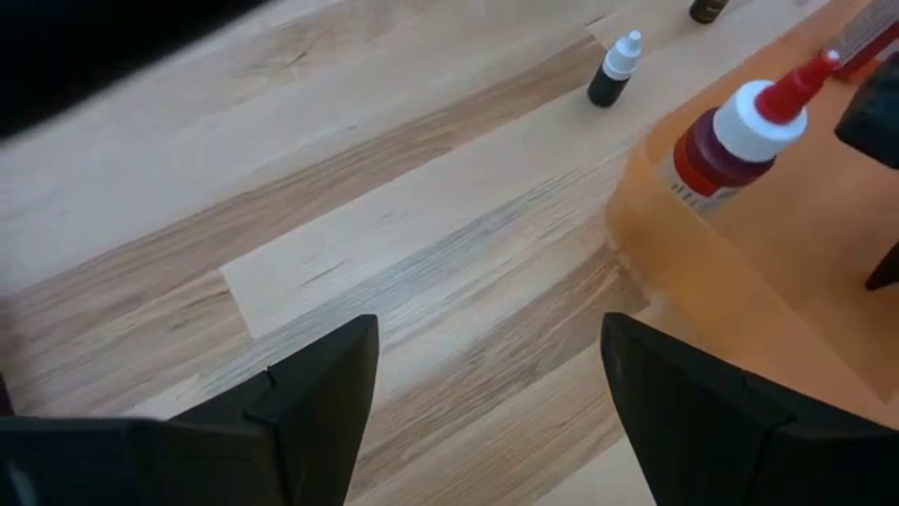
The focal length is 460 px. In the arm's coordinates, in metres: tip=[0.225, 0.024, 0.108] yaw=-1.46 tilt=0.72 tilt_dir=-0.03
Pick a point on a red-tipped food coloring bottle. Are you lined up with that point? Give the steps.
Red-tipped food coloring bottle: pixel (745, 131)
Spot straight below the gripper: (443, 386)
Gap right in the image ≈ 0.102 m
Gap up in the image ≈ 0.083 m
Image right, in the arm's axes = (cos(yaw), sin(yaw)) = (cos(-1.46), sin(-1.46)) = (0.111, -0.994)
Image up, in the arm's axes = (-sin(yaw), cos(yaw)) = (0.994, 0.111)
Move = gap right × image right + gap up × image up = 0.102 × (0.111, -0.994) + 0.083 × (0.994, 0.111) = (0.094, -0.092) m
Goal = tip + move = (0.225, 0.024) + (0.094, -0.092) = (0.319, -0.068) m
Length of the move = √(0.094² + (-0.092)²) = 0.132 m
Lined up (within 0.02 m)? 0.132 ≥ 0.02, so no
